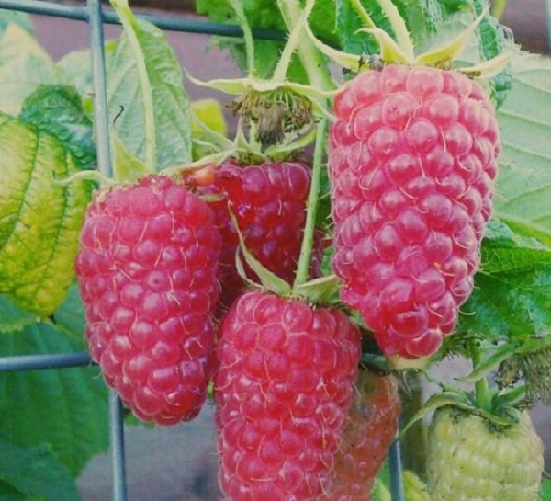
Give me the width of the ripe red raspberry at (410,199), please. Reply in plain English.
Just about 1.9 cm.
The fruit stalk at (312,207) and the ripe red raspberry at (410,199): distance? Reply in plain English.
About 2.0 cm, straight-line.
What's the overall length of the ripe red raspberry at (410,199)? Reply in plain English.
Looks like 3.4 cm.
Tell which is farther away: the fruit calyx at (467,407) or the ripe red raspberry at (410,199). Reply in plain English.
The fruit calyx is further away.
